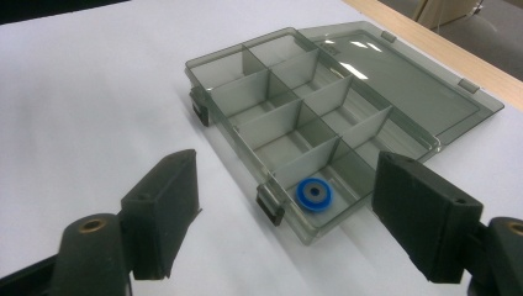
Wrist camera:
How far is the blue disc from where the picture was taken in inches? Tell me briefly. Approximately 8.5 inches.
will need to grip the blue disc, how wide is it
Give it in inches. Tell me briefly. I'd say 1.1 inches.
